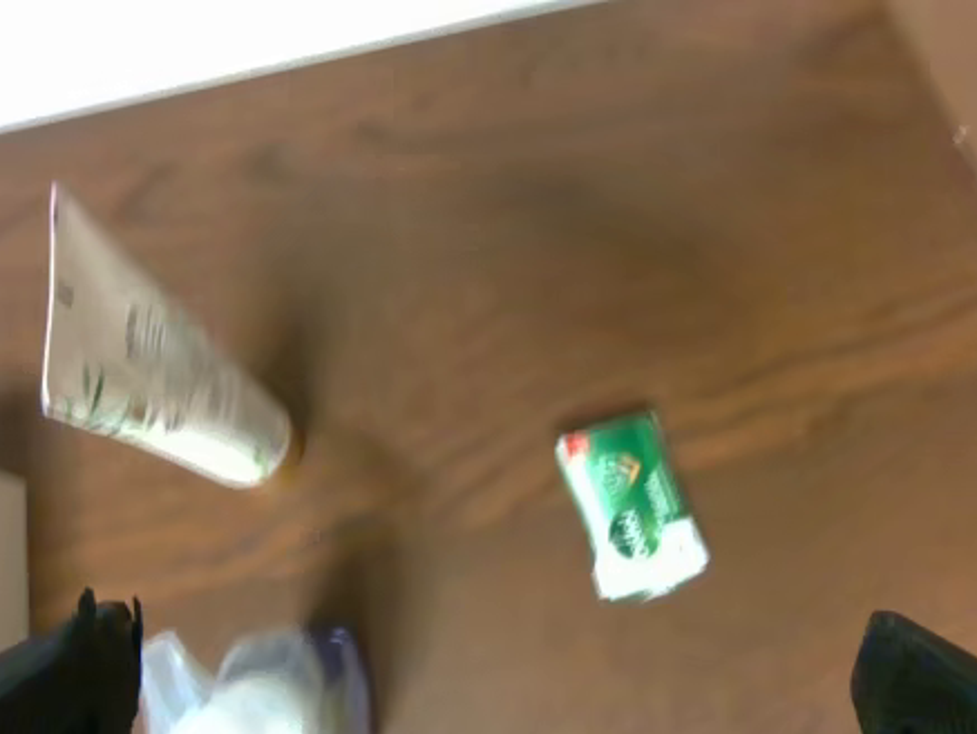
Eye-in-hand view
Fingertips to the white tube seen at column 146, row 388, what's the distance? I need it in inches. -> Approximately 8.5 inches
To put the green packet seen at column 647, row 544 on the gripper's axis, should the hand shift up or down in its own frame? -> Down
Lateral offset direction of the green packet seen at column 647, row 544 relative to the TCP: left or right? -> Right
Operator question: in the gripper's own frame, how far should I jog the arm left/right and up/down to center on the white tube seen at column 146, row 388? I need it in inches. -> Left by 5.1 inches; down by 1.4 inches
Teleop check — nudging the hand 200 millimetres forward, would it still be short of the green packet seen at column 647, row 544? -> Yes
